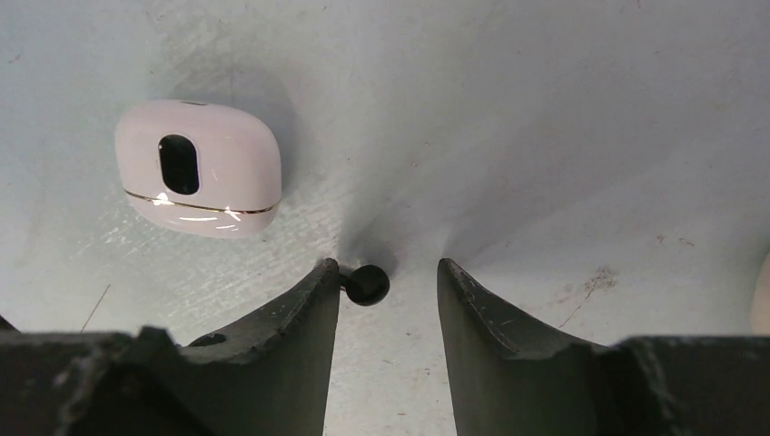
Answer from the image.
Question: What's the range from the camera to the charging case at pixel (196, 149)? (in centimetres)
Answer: 11.6 cm.

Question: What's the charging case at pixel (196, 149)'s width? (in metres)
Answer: 0.051 m.

